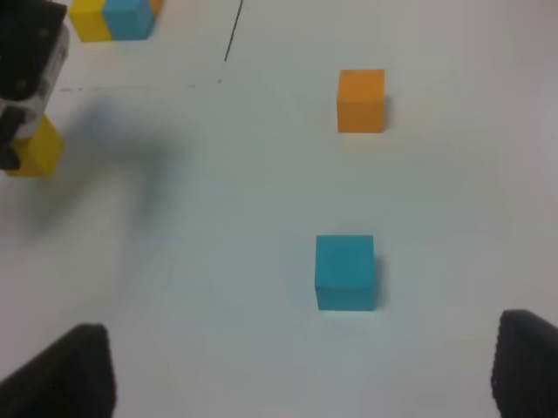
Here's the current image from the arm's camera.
[request] Splitting the image with a vertical line between the held yellow cube at (35,151) and the sky-blue cube at (346,273), is the sky-blue cube at (346,273) in the left or right part?
[reply] right
[request] If a text caption were centered exactly between the held yellow cube at (35,151) and the sky-blue cube at (346,273), on which side of the caption would the sky-blue cube at (346,273) be: left or right?
[reply] right
